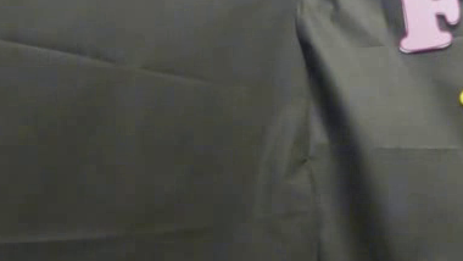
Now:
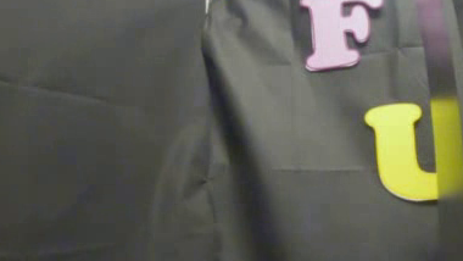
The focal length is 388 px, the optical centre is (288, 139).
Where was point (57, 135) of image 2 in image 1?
[167, 116]
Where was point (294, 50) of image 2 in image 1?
[387, 33]
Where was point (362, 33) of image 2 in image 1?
[453, 16]
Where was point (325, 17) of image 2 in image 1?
[416, 1]
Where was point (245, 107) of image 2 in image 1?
[343, 89]
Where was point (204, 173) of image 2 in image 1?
[305, 153]
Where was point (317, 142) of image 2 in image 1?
[414, 121]
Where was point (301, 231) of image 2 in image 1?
[400, 209]
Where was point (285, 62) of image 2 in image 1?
[379, 44]
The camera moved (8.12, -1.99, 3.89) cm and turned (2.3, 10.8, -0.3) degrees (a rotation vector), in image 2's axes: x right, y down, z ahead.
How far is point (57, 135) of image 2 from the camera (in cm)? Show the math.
Same point in image 1: (167, 116)
Lens distortion: too large to triangulate
Estimated depth ≈ 77.1 cm
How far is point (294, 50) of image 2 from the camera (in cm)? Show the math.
Same point in image 1: (387, 33)
Lens distortion: too large to triangulate
Estimated depth ≈ 128.6 cm
